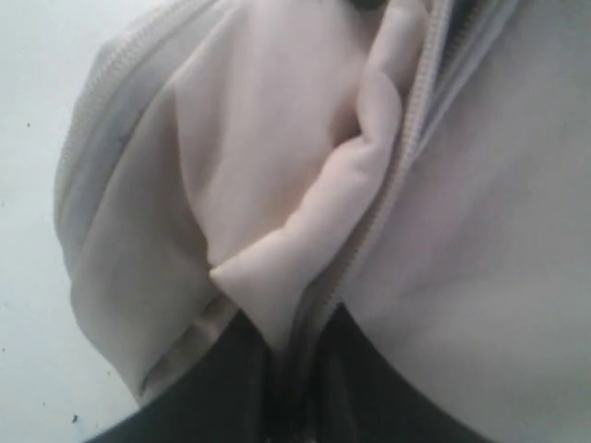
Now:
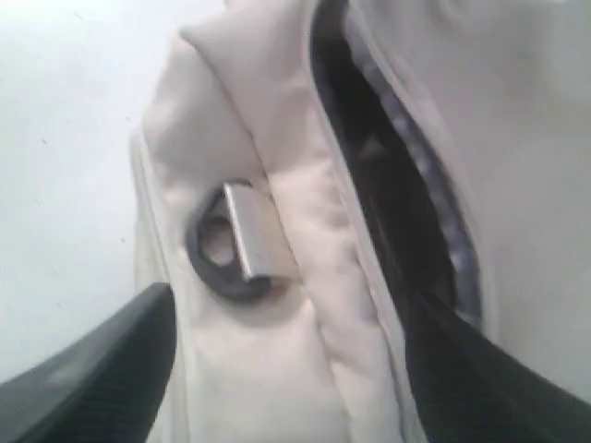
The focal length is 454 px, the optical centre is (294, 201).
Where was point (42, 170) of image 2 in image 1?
[17, 141]
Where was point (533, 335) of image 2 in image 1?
out of view
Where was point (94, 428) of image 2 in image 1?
on the gripper
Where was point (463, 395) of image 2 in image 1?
on the gripper
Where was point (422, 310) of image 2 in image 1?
on the gripper
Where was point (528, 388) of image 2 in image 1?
on the gripper
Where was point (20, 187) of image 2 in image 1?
out of view
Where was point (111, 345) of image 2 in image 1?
on the gripper
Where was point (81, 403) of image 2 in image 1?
on the gripper
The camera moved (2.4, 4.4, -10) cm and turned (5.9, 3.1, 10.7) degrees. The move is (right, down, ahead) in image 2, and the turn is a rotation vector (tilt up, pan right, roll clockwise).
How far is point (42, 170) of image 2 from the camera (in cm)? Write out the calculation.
In image 1: (17, 141)
Lens distortion: small
With the camera's turn undone = (17, 141) rotated by (-5.9, -3.1, -10.7) degrees = (-19, 243)
Parallax in y = 243 - 170 = 73 px
Pixels from centre = 243 - 201 = 42 px
Depth = (focal length * move down - pixels from centre * move ahead) / parallax = (454 * 4.4 - 42 * (-10)) / 73 = (1997.6 - (-420)) / 73 = 2417.6 / 73 = 33.1 cm
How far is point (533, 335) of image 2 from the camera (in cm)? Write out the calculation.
In image 1: out of view, so can't triangulate
Depth ~ 23.6 cm
